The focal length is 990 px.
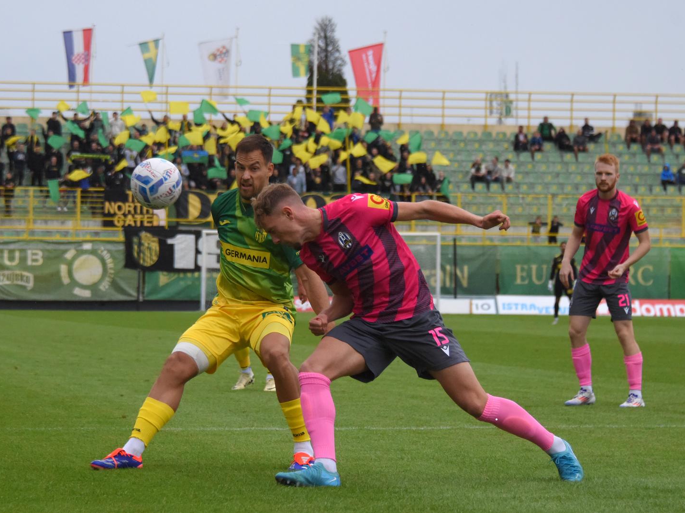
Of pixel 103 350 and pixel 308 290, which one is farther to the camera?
pixel 103 350

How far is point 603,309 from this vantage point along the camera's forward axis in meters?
27.9

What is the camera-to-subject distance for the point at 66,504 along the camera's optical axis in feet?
15.4

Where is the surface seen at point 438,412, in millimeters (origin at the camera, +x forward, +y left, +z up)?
(8671, -840, -1369)

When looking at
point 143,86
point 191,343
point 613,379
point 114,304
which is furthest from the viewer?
point 143,86

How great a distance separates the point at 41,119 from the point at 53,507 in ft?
115

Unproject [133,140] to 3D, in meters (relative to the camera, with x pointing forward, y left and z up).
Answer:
(30.88, 6.55, 3.63)

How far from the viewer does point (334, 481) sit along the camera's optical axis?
17.1ft

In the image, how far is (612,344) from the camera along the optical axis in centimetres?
1741

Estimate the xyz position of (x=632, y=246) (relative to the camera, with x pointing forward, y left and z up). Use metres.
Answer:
(32.33, -9.46, 0.34)

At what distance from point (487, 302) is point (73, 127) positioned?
14477 millimetres

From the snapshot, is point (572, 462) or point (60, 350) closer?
point (572, 462)

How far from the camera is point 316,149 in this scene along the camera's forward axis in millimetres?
32650

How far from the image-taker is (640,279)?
30075mm

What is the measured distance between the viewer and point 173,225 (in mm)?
29553

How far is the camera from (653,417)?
8.46 m

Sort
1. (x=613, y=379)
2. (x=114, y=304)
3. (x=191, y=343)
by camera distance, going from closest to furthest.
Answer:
(x=191, y=343)
(x=613, y=379)
(x=114, y=304)

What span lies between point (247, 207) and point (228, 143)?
26264 mm

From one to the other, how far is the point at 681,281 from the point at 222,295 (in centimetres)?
2646

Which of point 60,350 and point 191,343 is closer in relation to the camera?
point 191,343

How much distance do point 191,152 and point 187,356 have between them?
26.2m

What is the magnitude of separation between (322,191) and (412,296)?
84.9ft

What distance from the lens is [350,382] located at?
11.3 m
